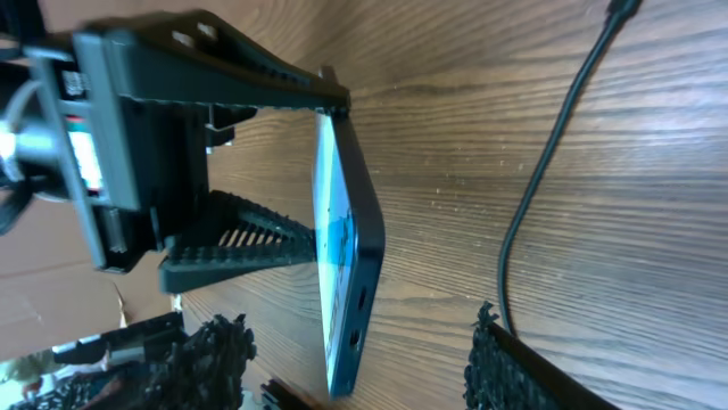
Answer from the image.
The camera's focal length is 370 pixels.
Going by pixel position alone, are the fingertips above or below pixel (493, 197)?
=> below
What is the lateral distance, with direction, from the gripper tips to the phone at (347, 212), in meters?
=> left by 0.004m
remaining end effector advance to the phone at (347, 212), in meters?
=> 0.018m
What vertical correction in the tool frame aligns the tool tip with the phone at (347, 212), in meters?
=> up by 0.027m
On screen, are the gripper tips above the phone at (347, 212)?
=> no
